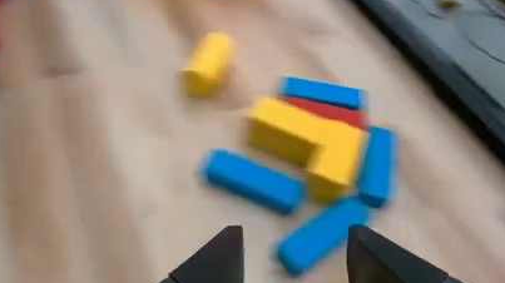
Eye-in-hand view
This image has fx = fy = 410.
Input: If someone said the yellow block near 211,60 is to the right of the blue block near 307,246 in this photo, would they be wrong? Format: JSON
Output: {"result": "yes"}
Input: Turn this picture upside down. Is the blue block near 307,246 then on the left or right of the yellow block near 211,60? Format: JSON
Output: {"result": "left"}
